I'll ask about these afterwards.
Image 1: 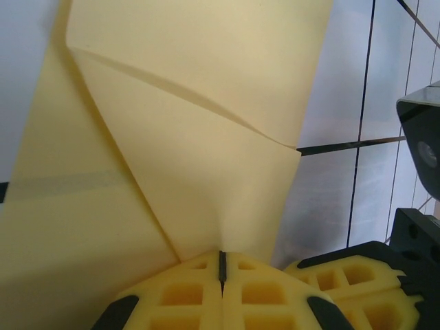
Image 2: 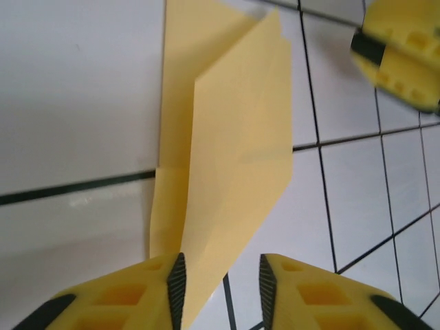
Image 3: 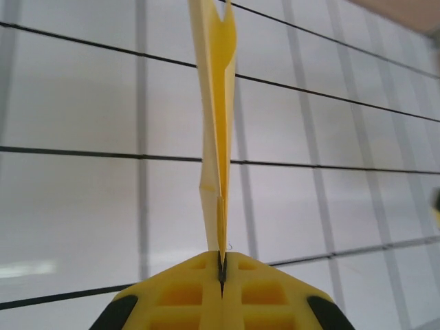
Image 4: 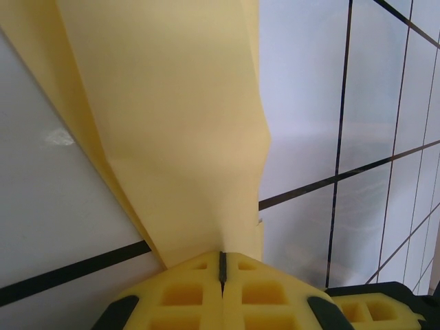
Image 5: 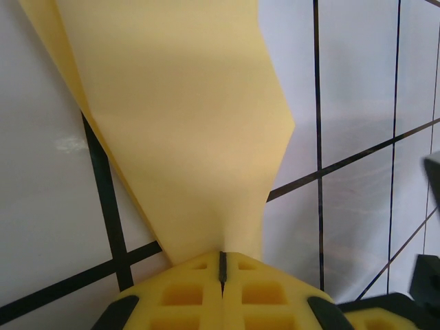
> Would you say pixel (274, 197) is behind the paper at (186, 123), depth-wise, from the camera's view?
Yes.
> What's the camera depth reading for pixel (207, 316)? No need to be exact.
0.06 m or so.
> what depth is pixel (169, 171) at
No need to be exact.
Somewhere near 0.08 m.
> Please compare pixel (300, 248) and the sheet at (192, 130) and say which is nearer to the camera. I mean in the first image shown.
The sheet at (192, 130) is the nearer one.
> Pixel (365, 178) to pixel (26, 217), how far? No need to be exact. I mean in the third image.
Somewhere around 0.37 m.
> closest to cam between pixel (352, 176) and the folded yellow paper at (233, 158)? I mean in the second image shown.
It's the folded yellow paper at (233, 158).
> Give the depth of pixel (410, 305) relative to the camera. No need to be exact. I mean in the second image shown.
Looks like 0.28 m.
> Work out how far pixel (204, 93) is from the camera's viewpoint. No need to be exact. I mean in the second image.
It's 0.15 m away.
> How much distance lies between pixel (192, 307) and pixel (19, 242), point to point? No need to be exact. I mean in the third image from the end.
I get 0.17 m.
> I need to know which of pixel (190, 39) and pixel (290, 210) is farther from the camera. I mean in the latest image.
Pixel (290, 210) is further.
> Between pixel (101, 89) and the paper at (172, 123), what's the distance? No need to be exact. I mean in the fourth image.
0.02 m
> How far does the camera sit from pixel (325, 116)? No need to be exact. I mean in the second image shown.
0.21 m.
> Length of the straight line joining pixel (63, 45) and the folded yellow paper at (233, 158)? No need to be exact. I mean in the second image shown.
About 0.10 m apart.
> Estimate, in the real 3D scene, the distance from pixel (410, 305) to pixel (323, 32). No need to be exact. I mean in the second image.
Close to 0.28 m.
